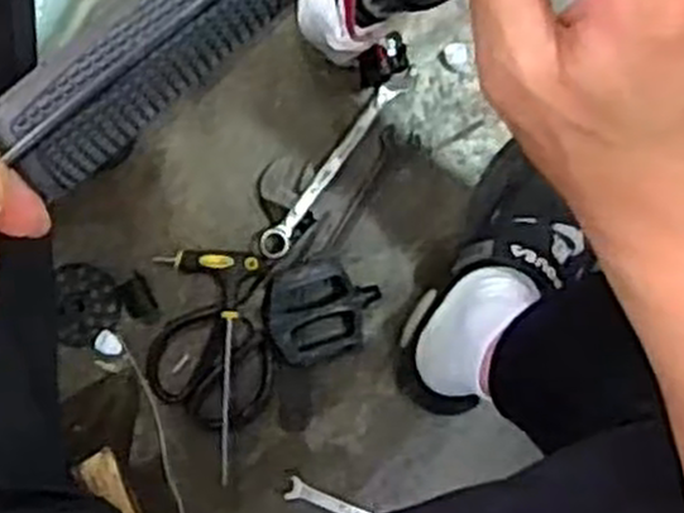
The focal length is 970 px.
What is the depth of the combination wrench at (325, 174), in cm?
86.9
